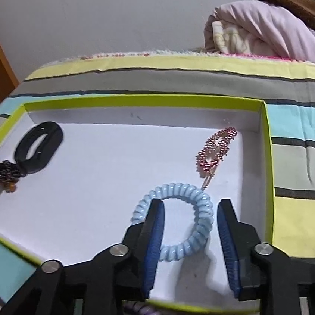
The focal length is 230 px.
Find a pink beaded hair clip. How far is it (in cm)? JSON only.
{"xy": [217, 148], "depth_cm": 18.3}
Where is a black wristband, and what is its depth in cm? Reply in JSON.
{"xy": [40, 146], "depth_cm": 18.9}
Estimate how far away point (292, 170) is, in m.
0.165
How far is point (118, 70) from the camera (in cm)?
29.9
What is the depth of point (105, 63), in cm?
32.0
